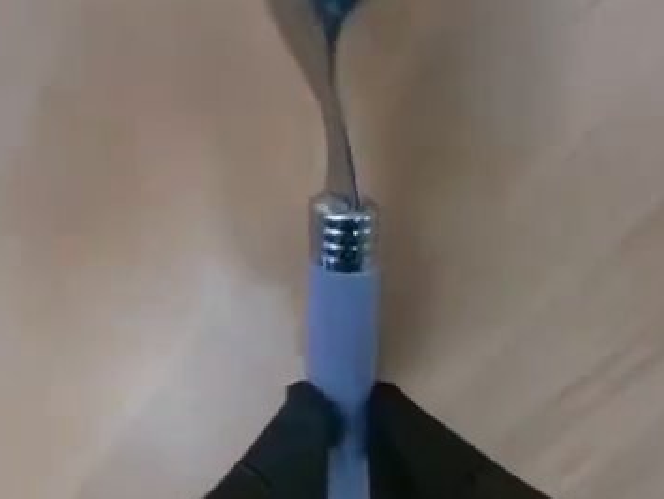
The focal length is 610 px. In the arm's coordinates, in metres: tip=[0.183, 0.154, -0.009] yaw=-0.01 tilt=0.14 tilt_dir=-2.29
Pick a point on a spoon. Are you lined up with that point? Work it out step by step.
Spoon: at (342, 293)
Going straight down, the gripper lands at: (351, 404)
Error right in the image: about -0.002 m
Error up in the image: about 0.027 m
Image right, in the arm's axes = (cos(yaw), sin(yaw)) = (cos(-0.01), sin(-0.01)) = (1.000, -0.010)
Image up, in the arm's axes = (-sin(yaw), cos(yaw)) = (0.010, 1.000)
Move = error right * image right + error up * image up = -0.002 * (1.000, -0.010) + 0.027 * (0.010, 1.000) = (-0.002, 0.027) m
Goal = tip + move = (0.183, 0.154) + (-0.002, 0.027) = (0.181, 0.181) m
Length of the move = sqrt((-0.002)^2 + 0.027^2) = 0.027 m
Lined up (within 0.02 m)? 0.027 >= 0.02, so no
